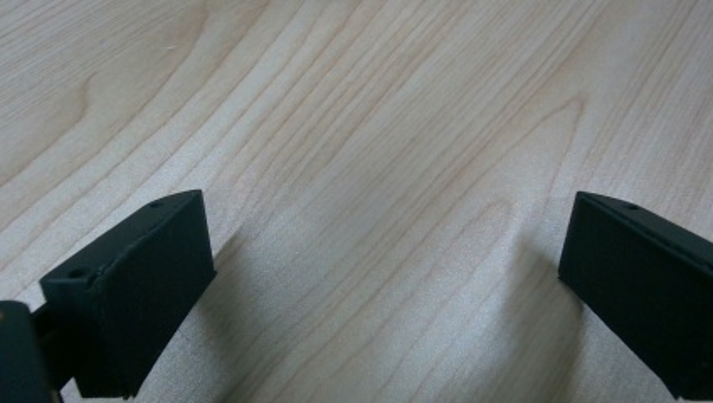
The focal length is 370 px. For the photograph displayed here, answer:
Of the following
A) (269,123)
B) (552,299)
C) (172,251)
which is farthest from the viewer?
(269,123)

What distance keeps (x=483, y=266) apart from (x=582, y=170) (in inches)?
1.76

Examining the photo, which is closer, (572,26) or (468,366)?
(468,366)

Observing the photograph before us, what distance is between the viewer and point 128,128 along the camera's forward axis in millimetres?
114

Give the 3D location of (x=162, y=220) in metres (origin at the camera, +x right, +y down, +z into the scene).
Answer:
(-0.037, 0.004, 0.070)

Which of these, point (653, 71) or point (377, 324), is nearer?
point (377, 324)

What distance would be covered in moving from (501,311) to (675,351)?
0.116 ft

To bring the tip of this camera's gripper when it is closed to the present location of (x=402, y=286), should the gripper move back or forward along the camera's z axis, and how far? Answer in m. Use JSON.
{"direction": "back", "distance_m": 0.019}

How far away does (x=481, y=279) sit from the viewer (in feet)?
0.312

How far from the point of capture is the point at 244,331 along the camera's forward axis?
9.0 centimetres

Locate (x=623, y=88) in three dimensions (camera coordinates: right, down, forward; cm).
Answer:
(8.9, -3.8, 12.1)

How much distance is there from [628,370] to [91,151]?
15.8 cm

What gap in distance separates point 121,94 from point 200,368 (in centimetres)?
9.2

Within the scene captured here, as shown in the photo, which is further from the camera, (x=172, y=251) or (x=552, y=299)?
(x=552, y=299)

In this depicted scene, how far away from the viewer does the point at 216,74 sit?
123 millimetres

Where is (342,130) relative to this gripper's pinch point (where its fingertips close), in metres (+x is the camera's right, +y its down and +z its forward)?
(-0.014, -0.030, 0.001)

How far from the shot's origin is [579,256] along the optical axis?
8.0 centimetres

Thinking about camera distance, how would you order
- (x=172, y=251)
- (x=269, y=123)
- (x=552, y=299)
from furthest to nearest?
(x=269, y=123), (x=552, y=299), (x=172, y=251)

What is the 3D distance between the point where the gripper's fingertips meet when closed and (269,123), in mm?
49

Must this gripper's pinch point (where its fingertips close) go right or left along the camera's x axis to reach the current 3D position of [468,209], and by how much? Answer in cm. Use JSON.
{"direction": "right", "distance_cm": 2.2}

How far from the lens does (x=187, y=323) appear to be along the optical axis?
0.091 metres

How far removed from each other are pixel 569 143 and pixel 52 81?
0.170 metres

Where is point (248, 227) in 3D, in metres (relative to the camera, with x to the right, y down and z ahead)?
(-0.030, 0.007, 0.101)

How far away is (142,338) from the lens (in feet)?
0.205

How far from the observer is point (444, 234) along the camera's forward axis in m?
0.100

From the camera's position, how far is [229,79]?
0.402 feet

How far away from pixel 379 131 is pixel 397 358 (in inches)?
2.57
